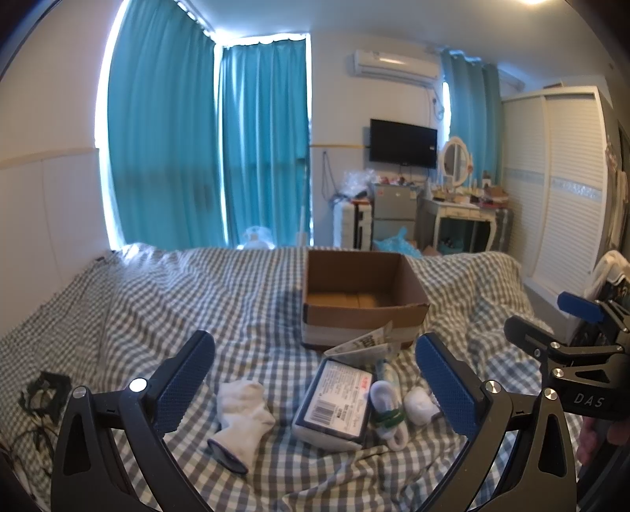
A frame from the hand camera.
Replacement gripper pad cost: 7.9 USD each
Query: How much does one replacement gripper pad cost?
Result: One replacement gripper pad costs 7.9 USD.
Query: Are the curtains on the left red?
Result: No, they're teal blue.
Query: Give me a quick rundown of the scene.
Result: It's a bedroom seen over a checkered bedspread, with an open cardboard box and a few small items lying on it. Black gripper jaws with blue pads frame the view. Behind are curtained windows, a wall-mounted TV, an air conditioner, a vanity and a wardrobe.
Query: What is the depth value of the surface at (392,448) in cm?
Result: Around 22.6 centimetres.
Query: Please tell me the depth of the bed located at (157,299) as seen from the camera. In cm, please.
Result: Around 43.5 centimetres.
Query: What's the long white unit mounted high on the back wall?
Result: It's an air conditioner.
